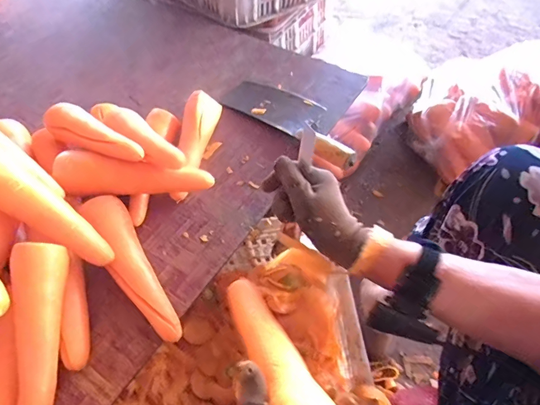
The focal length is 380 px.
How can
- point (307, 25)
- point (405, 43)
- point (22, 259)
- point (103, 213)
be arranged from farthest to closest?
point (405, 43) → point (307, 25) → point (103, 213) → point (22, 259)

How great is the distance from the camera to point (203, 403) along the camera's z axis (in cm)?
61.9

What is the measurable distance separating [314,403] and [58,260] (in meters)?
0.304

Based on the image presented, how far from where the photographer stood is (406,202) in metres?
0.954

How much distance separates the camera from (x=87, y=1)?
0.905 metres

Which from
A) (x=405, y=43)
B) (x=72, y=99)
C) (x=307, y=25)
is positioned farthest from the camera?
(x=405, y=43)

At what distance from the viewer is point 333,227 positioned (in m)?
0.405

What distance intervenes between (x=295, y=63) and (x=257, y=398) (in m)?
0.585

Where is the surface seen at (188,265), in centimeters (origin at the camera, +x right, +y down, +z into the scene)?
(-10.6, 8.3, 49.9)

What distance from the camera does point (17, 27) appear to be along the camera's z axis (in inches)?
33.79

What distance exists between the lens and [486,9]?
1316 millimetres

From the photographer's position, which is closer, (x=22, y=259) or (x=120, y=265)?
(x=22, y=259)

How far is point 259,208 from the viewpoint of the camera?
54.1cm

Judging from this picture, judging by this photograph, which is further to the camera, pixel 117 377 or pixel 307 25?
pixel 307 25

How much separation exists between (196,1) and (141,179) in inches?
22.34

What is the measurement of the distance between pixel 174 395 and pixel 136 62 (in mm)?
606

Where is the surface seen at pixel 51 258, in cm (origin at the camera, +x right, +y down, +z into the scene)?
(-23.5, 6.0, 41.0)

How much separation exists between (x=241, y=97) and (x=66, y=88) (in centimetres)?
32.8

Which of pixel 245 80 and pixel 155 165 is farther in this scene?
pixel 245 80

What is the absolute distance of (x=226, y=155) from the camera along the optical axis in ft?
1.965

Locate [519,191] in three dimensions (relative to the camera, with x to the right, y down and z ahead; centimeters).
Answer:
(28.0, -1.3, 42.8)

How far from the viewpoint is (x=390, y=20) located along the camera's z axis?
1.365 meters

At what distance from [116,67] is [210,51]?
18.2 cm
